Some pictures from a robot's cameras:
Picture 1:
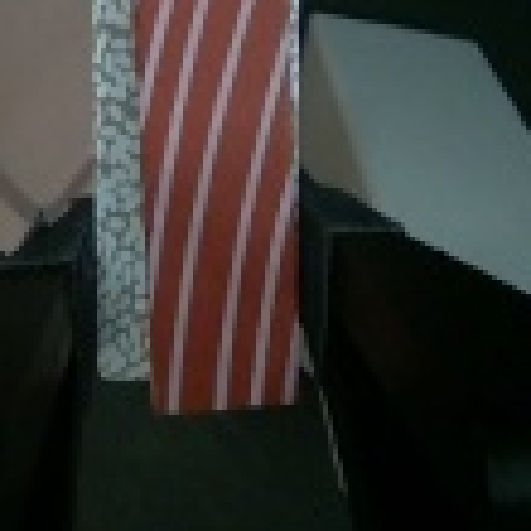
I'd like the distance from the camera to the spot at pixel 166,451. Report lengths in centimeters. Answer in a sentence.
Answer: I'd say 34.7 cm.
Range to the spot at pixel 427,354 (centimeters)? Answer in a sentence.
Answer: It's about 9.0 cm away.
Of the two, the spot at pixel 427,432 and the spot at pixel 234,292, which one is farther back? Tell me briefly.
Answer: the spot at pixel 234,292
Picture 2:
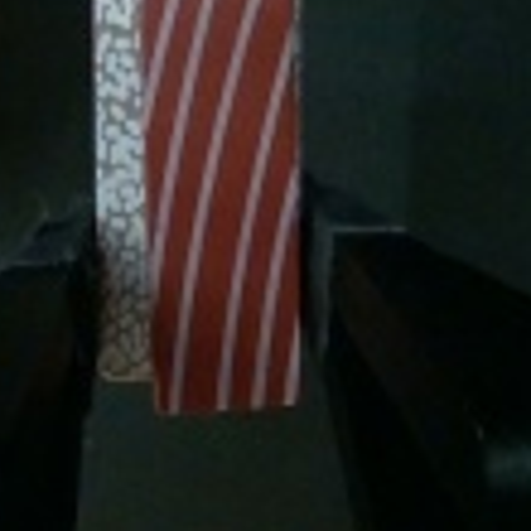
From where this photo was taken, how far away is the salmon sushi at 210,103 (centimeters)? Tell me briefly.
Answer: 12.0 cm, roughly.
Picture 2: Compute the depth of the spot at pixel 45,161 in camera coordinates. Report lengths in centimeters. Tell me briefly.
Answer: 25.1 cm from the camera.
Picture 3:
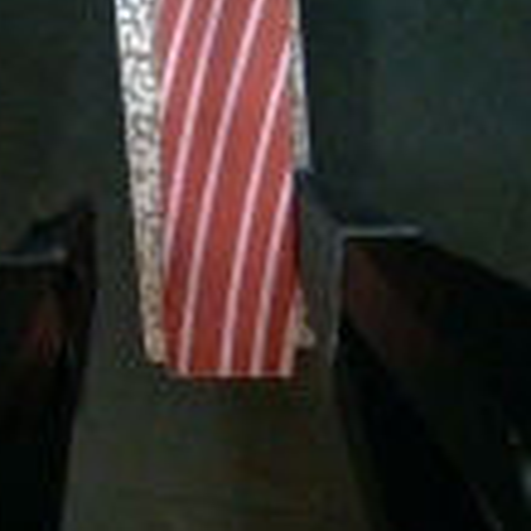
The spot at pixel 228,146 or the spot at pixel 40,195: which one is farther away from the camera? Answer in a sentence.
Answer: The spot at pixel 40,195 is the more distant one.
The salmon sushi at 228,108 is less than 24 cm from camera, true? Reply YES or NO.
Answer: YES
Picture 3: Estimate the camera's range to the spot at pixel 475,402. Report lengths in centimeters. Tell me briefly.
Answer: Somewhere near 8.4 cm.
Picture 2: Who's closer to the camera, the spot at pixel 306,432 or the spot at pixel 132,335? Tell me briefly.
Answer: Closer: the spot at pixel 132,335
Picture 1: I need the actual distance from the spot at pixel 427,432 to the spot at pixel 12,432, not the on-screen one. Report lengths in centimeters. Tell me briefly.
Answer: Looks like 4.5 cm.
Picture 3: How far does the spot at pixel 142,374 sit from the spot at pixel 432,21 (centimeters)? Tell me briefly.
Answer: Roughly 8.8 cm in a straight line.
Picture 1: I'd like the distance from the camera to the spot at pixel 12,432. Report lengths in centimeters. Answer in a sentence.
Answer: It's about 7.7 cm away.
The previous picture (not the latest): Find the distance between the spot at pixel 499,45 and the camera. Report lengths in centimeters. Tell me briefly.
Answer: Around 23.7 cm.
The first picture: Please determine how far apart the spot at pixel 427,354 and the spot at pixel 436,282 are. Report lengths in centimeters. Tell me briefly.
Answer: ~1.6 cm
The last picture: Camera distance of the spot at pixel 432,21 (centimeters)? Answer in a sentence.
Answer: It's about 16.9 cm away.
